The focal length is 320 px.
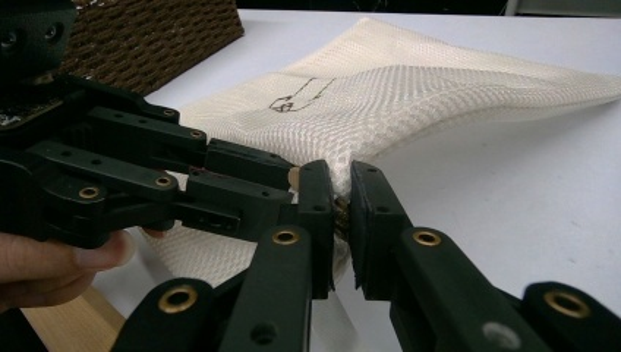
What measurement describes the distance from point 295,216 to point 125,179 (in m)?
0.057

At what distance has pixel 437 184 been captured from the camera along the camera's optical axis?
219 mm

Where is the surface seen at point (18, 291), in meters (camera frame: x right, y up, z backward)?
(-0.123, -0.049, -0.133)

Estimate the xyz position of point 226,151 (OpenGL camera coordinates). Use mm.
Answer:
(-36, 10, -139)

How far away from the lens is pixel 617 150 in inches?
8.32

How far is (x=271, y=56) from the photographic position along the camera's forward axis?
0.436m

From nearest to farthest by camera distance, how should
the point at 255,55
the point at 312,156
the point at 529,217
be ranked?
the point at 312,156, the point at 529,217, the point at 255,55

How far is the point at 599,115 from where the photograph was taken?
239mm

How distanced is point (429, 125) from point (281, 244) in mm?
119

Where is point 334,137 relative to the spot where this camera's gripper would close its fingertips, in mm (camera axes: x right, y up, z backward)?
(1, 22, -20)

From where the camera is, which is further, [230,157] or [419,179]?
[419,179]

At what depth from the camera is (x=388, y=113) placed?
0.149 metres

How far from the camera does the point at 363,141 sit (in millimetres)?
128

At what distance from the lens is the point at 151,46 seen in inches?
15.91

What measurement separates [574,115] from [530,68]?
5.6 cm

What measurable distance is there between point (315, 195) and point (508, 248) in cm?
14.4

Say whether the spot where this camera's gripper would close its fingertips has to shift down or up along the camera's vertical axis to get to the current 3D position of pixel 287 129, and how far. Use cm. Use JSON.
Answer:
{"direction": "up", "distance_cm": 2.9}

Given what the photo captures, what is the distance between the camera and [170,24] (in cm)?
41.8

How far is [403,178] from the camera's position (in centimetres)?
22.7

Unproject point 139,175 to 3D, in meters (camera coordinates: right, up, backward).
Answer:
(-0.060, 0.000, -0.111)

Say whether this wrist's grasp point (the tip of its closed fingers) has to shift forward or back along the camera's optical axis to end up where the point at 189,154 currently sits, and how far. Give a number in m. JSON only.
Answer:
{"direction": "forward", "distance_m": 0.039}

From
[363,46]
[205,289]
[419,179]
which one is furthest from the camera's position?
[363,46]

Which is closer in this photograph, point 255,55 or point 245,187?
point 245,187

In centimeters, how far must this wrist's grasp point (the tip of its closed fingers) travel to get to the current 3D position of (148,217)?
6.8

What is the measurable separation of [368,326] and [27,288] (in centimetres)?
15.5

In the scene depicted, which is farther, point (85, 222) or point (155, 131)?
point (155, 131)

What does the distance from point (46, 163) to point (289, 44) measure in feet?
1.326
